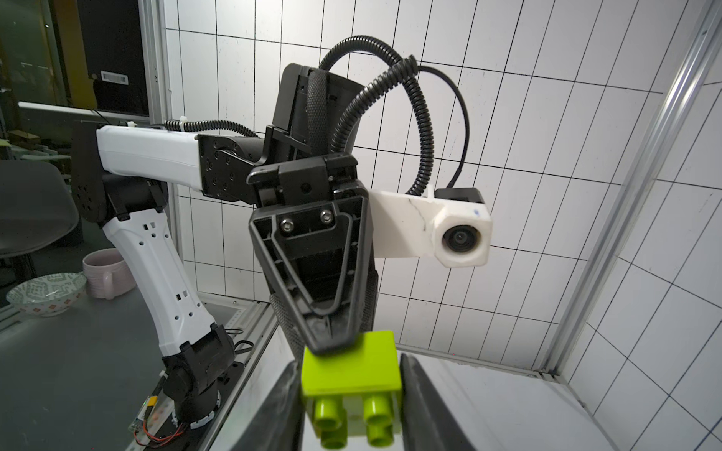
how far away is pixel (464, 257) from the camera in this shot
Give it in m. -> Somewhere near 0.171 m.
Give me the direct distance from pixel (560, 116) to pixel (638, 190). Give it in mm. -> Somewhere around 212 mm.
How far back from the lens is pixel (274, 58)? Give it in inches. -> 20.6 in.
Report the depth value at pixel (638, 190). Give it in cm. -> Depth: 54.8 cm.
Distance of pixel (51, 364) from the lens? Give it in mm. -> 454 mm from the camera.
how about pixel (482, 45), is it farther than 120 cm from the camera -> nope
